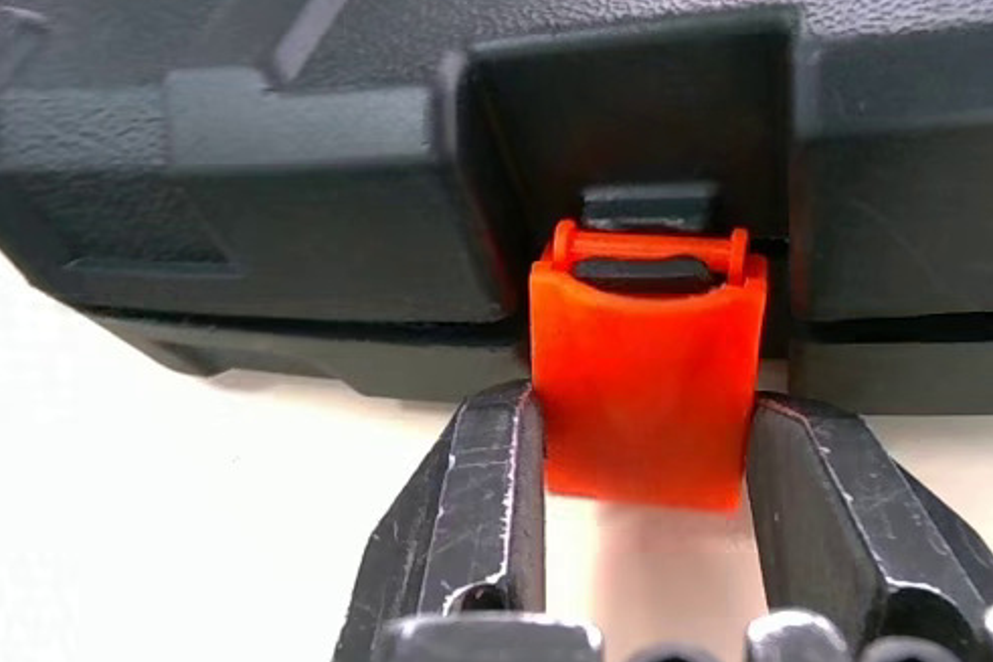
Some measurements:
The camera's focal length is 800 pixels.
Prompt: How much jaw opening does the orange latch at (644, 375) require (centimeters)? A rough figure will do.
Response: 3 cm

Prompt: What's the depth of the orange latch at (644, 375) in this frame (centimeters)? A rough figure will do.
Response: 9 cm

